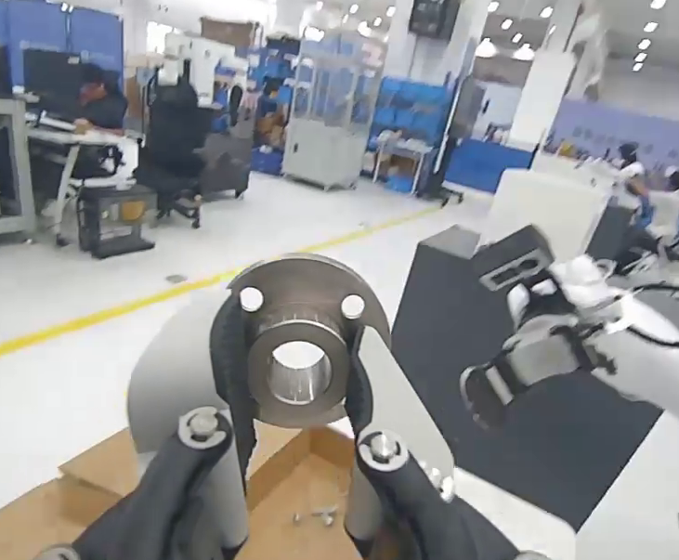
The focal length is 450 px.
**Question:** which one is more distant point 409,189 or point 592,395
**Answer:** point 409,189

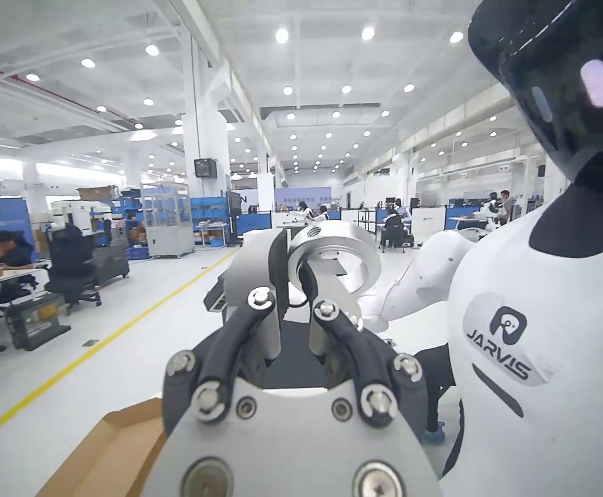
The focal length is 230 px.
**Question:** which one is more distant point 48,330 or point 57,396
**Answer:** point 48,330

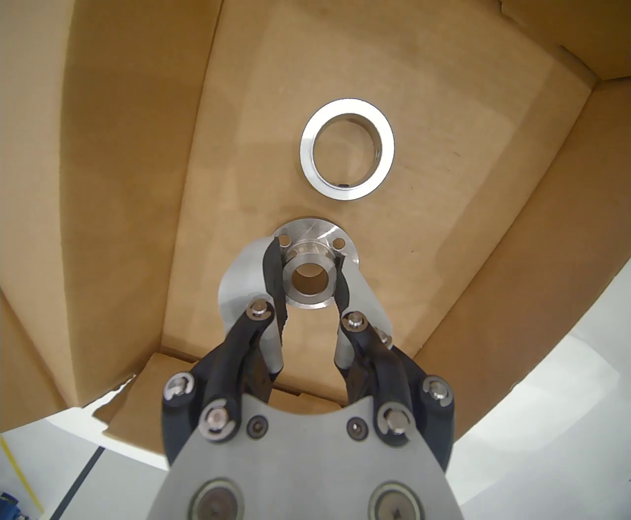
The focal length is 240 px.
**Question:** which one is more distant point 146,52 or point 213,458
**Answer:** point 146,52

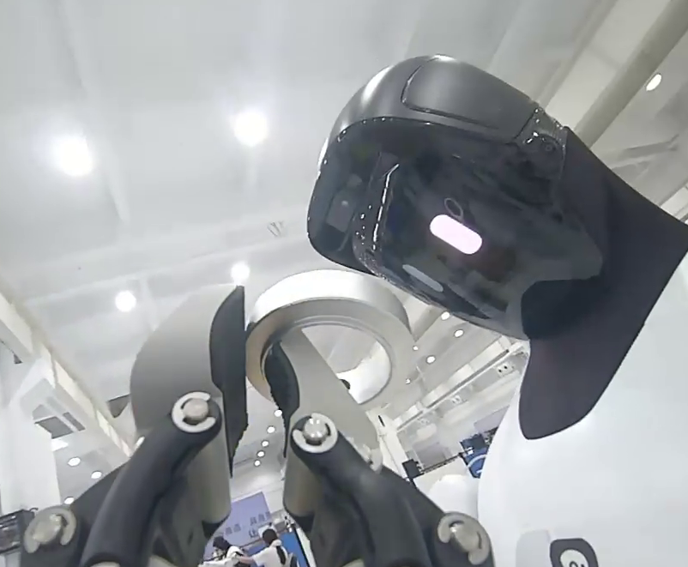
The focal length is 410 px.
**Question:** which one is more distant point 661,39 or point 626,99
**Answer:** point 626,99

